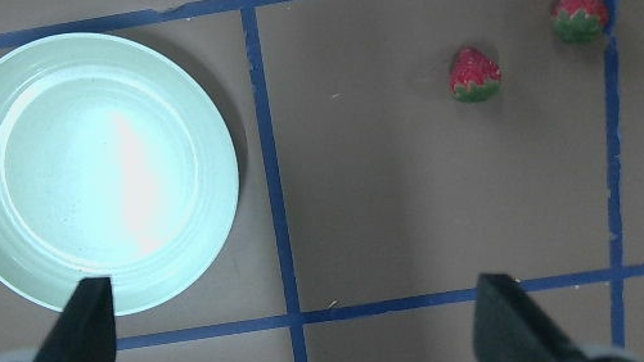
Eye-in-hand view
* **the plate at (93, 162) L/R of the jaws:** left
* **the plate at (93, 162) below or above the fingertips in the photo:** above
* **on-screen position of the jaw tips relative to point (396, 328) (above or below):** above
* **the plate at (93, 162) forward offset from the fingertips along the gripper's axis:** 10.3 in
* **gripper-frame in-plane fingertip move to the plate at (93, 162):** 5.0 in to the left and 1.2 in down
